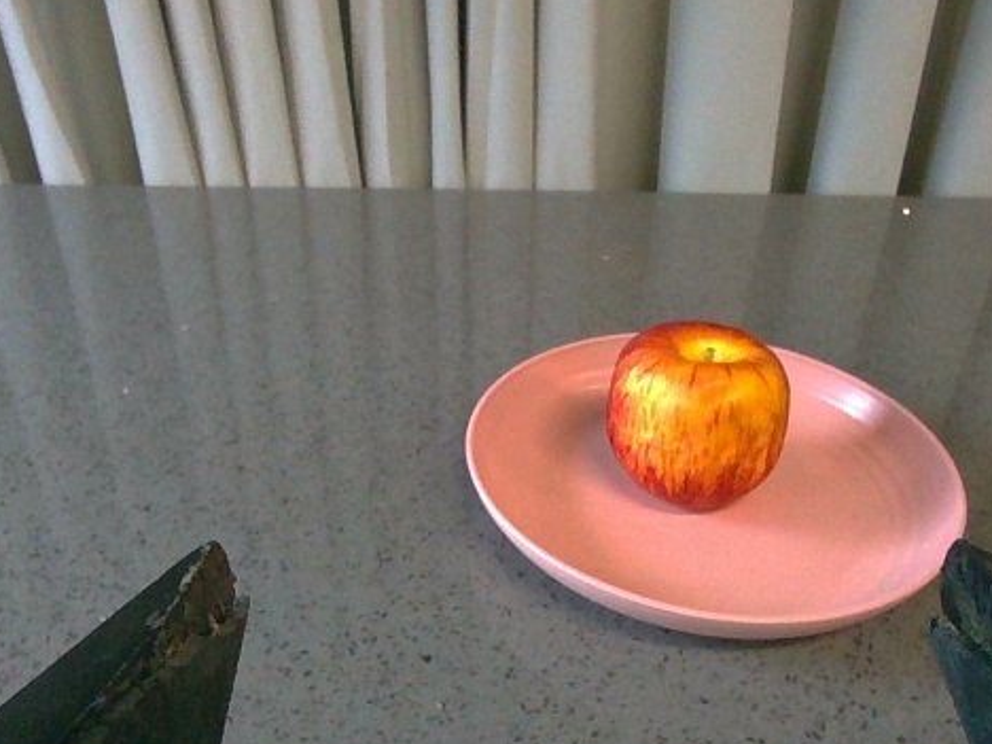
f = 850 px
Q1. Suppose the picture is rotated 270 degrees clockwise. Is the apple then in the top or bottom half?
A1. top

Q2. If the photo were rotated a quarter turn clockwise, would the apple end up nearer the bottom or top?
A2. bottom

